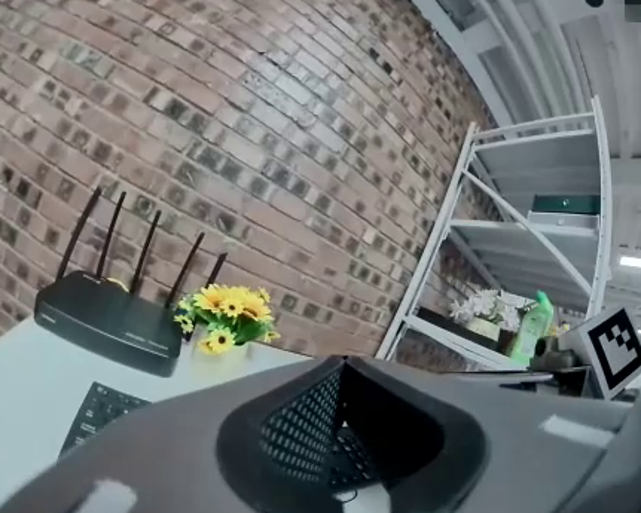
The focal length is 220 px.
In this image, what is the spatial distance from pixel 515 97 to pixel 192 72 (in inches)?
81.45

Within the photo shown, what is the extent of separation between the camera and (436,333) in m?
0.659

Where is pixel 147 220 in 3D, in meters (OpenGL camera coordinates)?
(-0.412, 0.080, -0.466)

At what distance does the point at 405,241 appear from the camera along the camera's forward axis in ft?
2.678

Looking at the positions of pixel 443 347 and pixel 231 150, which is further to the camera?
pixel 443 347

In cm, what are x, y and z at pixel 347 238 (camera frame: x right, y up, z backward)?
(8.4, 5.7, -70.5)

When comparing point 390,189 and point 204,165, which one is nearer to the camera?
point 204,165

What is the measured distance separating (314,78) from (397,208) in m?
0.523

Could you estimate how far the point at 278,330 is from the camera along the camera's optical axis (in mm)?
652

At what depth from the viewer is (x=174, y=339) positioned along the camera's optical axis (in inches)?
13.96

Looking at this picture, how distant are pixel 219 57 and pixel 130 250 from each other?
1.793 feet

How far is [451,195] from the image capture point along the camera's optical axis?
82.0cm

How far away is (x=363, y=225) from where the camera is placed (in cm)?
72.3

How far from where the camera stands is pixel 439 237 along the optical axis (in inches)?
31.89

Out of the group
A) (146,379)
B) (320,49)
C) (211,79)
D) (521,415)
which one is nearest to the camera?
(521,415)

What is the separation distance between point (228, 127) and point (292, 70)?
0.867 ft

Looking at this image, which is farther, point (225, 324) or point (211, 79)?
point (211, 79)

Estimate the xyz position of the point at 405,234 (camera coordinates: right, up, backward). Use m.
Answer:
(0.321, 0.084, -0.811)

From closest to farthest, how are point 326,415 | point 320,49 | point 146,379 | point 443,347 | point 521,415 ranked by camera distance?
point 521,415, point 326,415, point 146,379, point 320,49, point 443,347

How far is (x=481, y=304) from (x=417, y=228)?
1.226 ft

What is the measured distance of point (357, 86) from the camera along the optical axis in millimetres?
635

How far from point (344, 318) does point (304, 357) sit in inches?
7.19

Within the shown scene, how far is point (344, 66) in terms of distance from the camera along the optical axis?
23.73 inches
